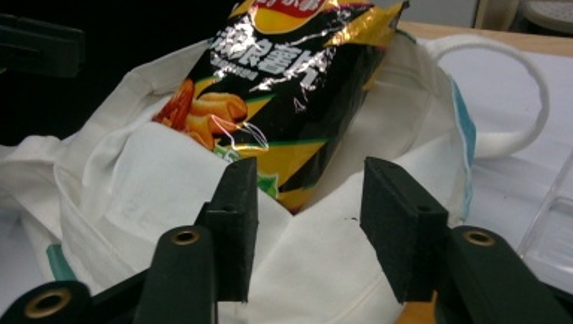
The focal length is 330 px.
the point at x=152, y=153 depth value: 18.6 centimetres
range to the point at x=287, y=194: 18.5 centimetres
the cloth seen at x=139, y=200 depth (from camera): 18.1 centimetres
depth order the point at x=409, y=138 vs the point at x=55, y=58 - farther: the point at x=409, y=138
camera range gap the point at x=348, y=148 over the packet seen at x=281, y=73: 5.3 centimetres
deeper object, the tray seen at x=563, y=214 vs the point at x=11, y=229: the point at x=11, y=229
